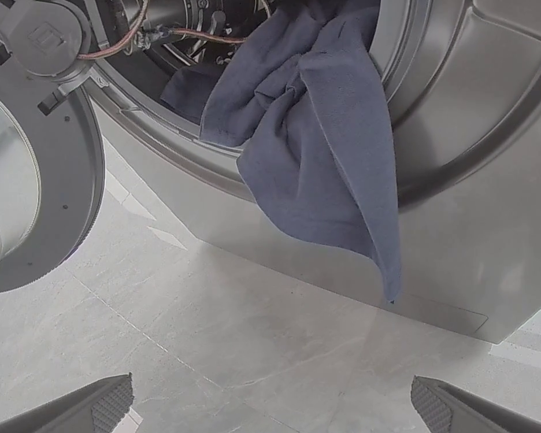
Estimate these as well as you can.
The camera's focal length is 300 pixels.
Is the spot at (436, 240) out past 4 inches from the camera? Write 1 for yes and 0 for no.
1
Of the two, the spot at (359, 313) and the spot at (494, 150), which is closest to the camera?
the spot at (494, 150)
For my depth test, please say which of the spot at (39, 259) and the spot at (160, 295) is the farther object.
the spot at (160, 295)
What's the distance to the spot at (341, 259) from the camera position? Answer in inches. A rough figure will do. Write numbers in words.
fourteen inches
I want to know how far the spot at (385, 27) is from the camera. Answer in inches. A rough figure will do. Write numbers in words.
five inches
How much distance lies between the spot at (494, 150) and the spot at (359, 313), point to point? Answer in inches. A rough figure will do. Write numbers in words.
fourteen inches
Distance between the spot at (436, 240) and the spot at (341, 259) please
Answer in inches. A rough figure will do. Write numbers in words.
six inches
